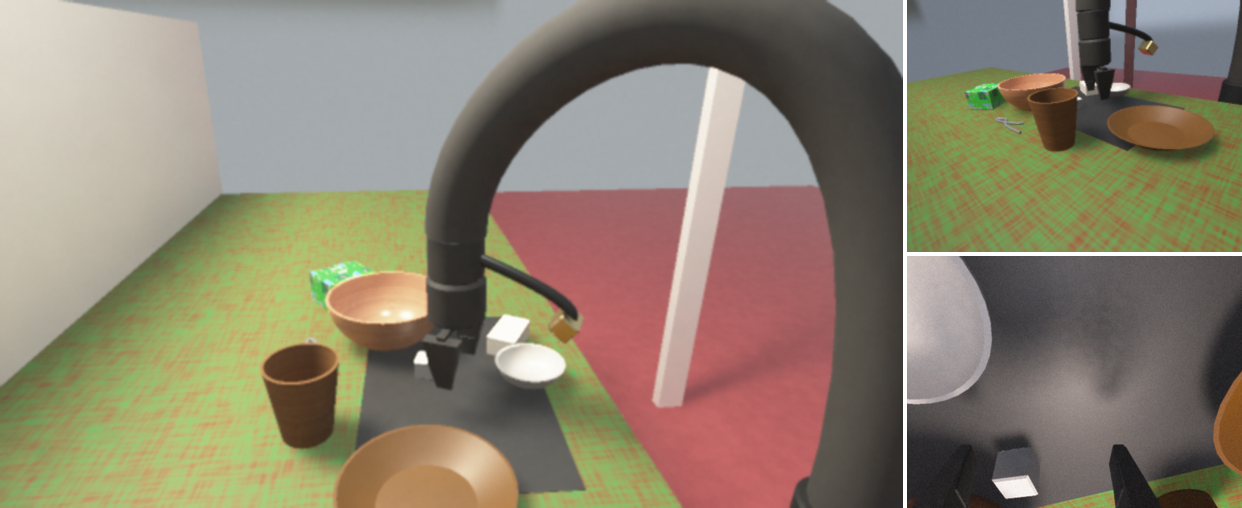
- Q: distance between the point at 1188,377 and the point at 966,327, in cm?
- 12.8 cm
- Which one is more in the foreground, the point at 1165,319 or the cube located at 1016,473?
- The point at 1165,319
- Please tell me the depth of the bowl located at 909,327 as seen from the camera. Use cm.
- 11.8 cm
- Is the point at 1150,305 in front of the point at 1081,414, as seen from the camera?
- Yes
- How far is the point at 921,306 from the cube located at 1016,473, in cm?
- 11.9 cm
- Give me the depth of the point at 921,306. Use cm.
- 11.2 cm
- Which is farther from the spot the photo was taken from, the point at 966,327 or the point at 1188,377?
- The point at 1188,377
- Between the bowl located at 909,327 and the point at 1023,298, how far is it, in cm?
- 5.9 cm
